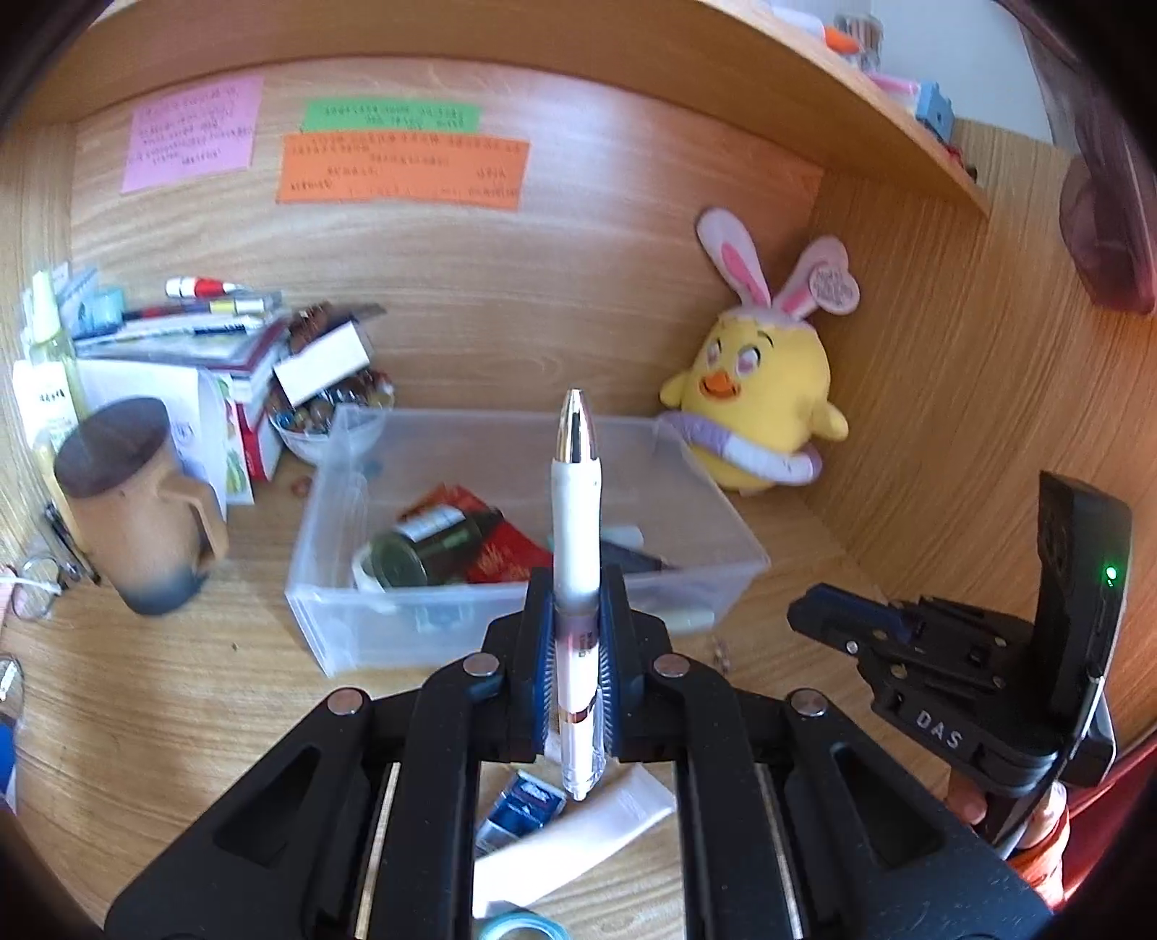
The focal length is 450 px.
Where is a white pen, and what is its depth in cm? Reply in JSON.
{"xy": [576, 471], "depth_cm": 9.8}
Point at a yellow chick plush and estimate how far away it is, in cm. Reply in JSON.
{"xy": [749, 399], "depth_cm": 36.1}
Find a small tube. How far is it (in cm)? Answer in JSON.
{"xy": [592, 830], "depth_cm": 15.6}
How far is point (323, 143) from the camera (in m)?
0.238
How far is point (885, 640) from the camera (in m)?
0.144
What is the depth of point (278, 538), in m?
0.265
